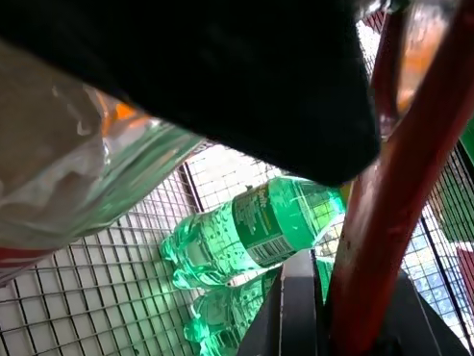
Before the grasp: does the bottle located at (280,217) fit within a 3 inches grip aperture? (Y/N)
Y

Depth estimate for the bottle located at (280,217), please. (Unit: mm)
That's 260 millimetres.

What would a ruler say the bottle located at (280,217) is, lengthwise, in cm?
Estimated 13.5 centimetres.

